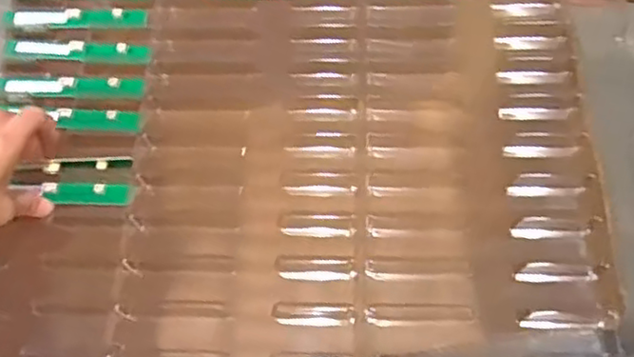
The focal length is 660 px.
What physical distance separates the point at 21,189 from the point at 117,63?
0.486 ft

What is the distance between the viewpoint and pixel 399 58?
0.610 meters

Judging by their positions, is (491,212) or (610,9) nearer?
(491,212)

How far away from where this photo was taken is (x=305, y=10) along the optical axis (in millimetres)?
636

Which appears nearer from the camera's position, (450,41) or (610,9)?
(450,41)

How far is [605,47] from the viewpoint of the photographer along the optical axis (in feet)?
4.039

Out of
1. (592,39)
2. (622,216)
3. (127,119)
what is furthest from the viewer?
(592,39)

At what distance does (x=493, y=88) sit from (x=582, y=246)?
16.1cm

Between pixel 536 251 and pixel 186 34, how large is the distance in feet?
1.228

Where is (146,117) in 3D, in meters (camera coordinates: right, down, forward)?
(-0.151, -0.054, 0.584)

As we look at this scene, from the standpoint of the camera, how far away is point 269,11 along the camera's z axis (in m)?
0.642

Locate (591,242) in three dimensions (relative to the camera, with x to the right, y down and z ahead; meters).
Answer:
(0.223, 0.052, 0.527)

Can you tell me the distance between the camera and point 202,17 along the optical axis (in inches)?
25.16

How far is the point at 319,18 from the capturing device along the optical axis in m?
0.634

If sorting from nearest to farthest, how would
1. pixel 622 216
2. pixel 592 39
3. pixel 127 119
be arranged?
pixel 622 216, pixel 127 119, pixel 592 39

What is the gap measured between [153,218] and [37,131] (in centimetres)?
11.8

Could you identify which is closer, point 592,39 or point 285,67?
point 285,67

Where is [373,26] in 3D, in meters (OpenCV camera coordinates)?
(0.053, -0.143, 0.622)

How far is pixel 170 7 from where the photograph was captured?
2.112 ft

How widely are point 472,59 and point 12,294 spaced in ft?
1.498

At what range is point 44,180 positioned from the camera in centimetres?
56.6

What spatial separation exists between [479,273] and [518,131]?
0.133 metres

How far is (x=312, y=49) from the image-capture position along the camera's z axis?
62.5 centimetres
